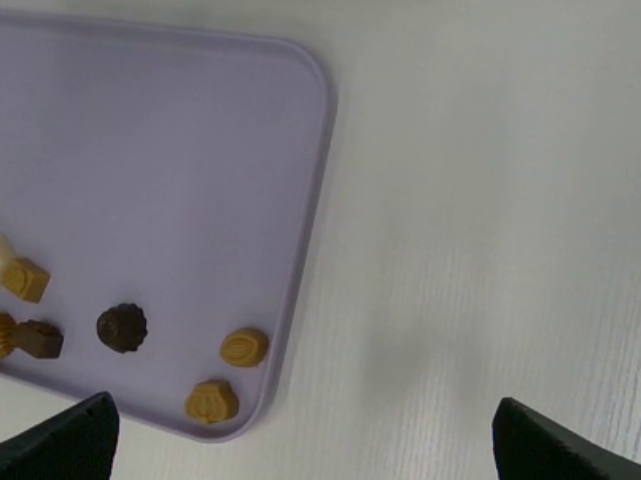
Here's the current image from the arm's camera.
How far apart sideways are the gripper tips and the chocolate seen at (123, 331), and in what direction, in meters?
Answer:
left by 0.11
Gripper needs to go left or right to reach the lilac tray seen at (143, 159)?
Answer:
left
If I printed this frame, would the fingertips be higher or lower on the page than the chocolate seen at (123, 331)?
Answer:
lower
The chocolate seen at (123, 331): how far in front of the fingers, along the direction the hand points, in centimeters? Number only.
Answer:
15
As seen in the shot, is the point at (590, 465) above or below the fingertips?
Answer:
below
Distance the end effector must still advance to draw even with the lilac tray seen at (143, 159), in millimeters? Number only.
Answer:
226
